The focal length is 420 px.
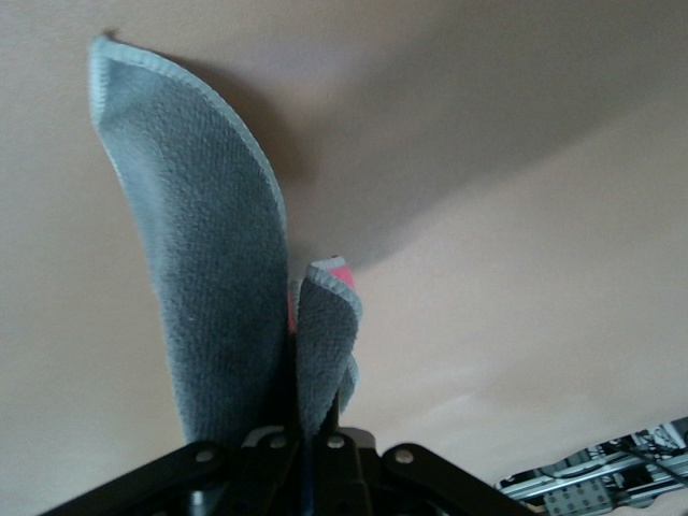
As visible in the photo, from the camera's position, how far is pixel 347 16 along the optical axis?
6.01 inches

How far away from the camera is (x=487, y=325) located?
1.038ft

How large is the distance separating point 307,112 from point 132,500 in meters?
0.15

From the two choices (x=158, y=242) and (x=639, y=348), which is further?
(x=639, y=348)

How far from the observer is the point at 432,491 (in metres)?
0.10

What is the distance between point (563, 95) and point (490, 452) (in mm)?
498

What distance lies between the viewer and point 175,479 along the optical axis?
0.10 meters

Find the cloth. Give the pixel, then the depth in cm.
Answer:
(205,270), 14.0 cm

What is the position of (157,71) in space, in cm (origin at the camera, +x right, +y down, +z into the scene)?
(-6.8, -6.8, 14.8)

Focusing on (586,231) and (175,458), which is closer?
(175,458)

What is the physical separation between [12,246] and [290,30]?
177mm

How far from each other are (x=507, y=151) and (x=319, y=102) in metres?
0.10

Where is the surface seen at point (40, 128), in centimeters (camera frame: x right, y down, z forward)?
(-12.5, -5.4, 16.8)

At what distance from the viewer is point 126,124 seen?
15.0 centimetres

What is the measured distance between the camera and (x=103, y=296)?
0.795 feet

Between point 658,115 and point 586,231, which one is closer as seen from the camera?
point 658,115

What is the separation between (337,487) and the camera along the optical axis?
0.09m

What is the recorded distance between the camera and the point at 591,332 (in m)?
0.34
